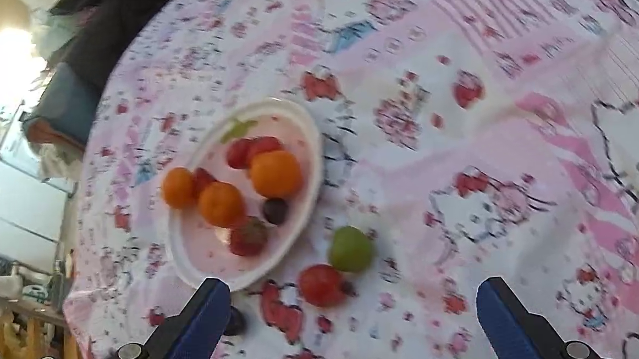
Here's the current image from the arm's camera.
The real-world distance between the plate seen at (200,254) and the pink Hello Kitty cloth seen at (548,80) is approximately 34 cm.
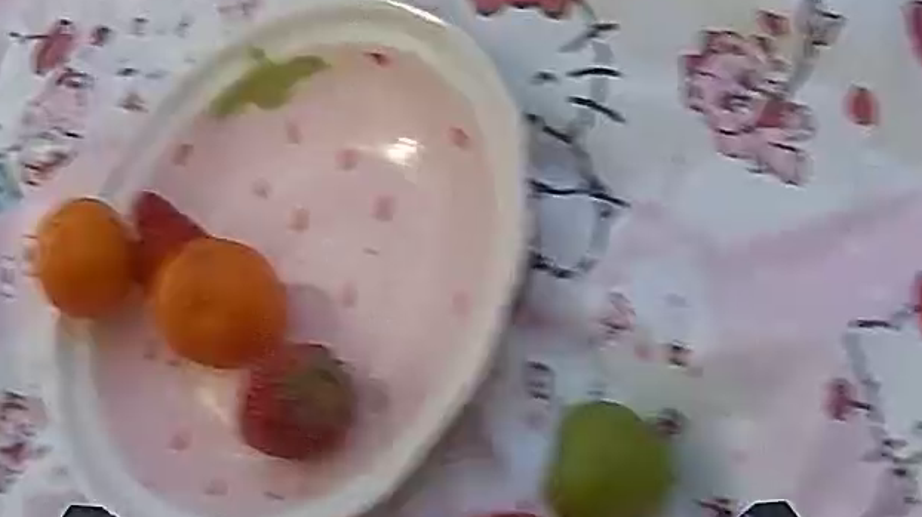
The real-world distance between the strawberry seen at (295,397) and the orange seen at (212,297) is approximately 5 cm.
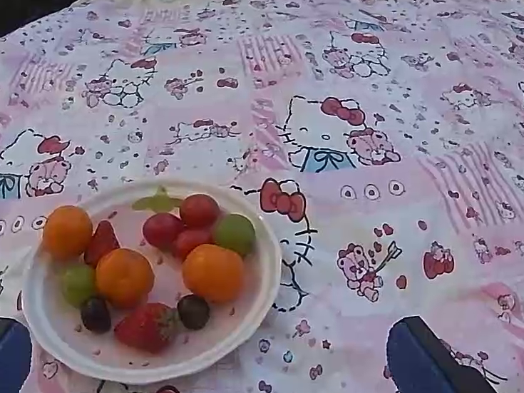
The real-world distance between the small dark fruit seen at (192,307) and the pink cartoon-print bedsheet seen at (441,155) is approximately 27 cm.
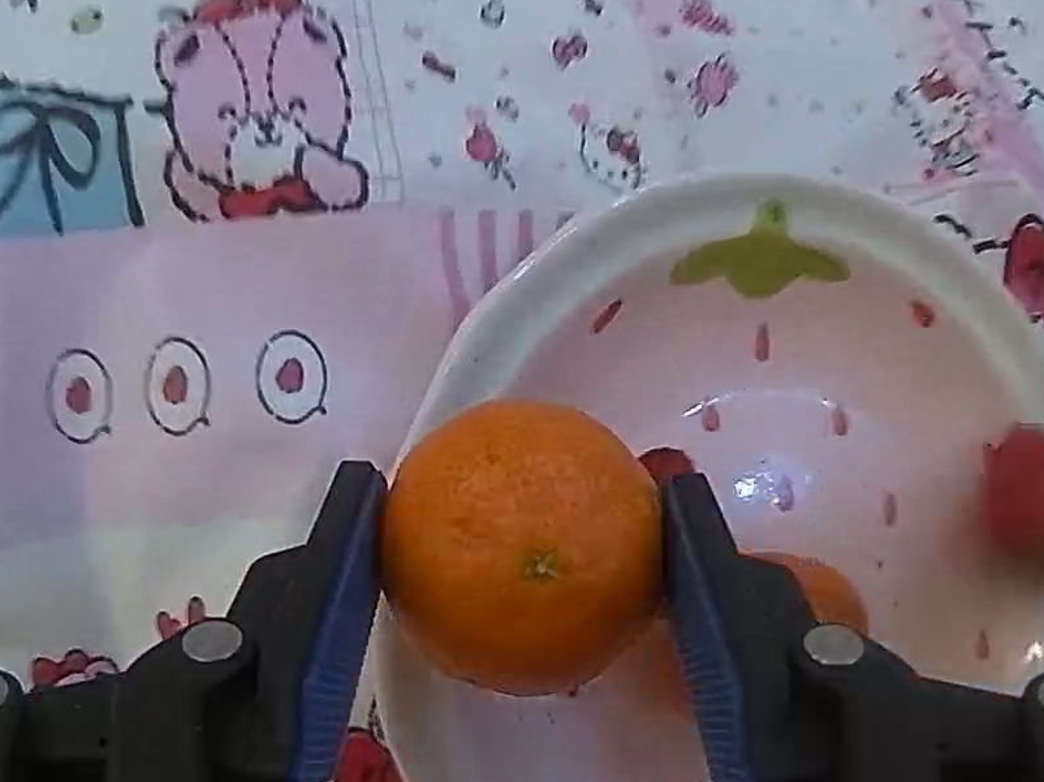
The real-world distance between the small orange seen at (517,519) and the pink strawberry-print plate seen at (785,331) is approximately 12 cm.
